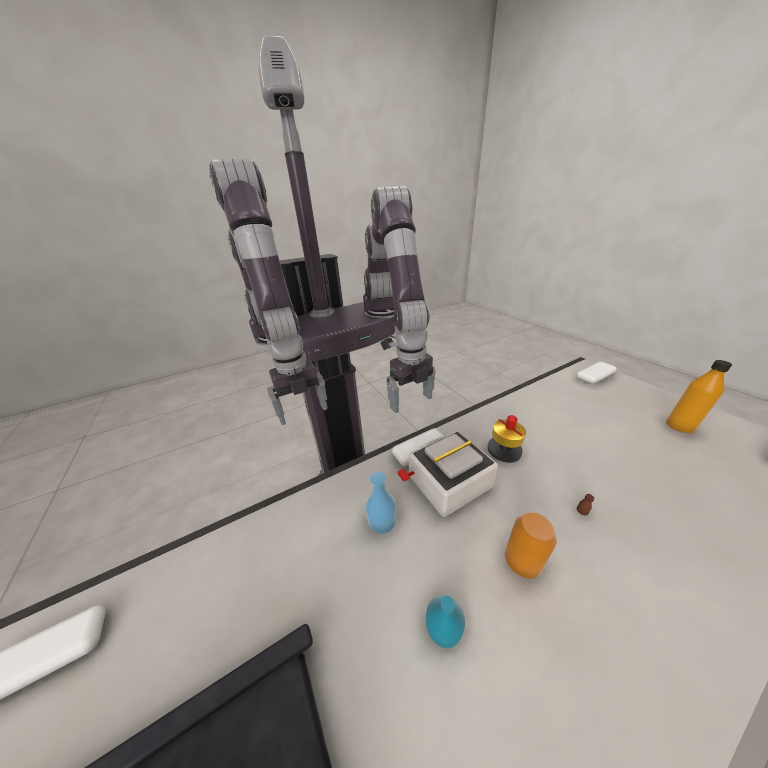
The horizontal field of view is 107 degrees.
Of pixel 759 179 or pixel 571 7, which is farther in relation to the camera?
pixel 571 7

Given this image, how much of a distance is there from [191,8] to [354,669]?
400.7 centimetres

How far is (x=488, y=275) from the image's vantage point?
4302 mm

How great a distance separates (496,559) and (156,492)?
2169mm

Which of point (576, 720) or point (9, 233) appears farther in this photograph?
point (9, 233)

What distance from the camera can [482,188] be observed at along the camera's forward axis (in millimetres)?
3940

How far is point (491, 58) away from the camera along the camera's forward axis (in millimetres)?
3320

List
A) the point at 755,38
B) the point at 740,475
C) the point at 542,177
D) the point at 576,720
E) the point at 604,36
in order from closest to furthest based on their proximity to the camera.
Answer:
1. the point at 576,720
2. the point at 740,475
3. the point at 755,38
4. the point at 604,36
5. the point at 542,177

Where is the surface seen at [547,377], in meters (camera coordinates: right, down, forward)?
(0.707, -0.028, 1.210)

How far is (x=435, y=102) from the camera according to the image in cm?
326.2

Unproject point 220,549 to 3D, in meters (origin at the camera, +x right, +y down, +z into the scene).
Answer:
(-0.388, 0.393, 0.664)

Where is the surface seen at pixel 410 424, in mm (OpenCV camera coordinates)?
(216, 331, 2285)

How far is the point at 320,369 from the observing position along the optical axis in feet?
3.89

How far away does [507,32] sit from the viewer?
10.156ft

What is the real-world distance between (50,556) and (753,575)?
2.80 metres

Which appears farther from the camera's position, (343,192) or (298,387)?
(343,192)

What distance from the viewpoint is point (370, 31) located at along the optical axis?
2.70m

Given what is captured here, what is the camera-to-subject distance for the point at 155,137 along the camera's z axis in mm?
2338

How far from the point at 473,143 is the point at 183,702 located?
5.16 metres

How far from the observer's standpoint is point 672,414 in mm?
912

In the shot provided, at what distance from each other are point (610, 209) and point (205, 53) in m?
3.86

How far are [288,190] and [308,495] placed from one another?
3299mm

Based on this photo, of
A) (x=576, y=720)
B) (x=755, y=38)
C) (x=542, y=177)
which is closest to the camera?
(x=576, y=720)
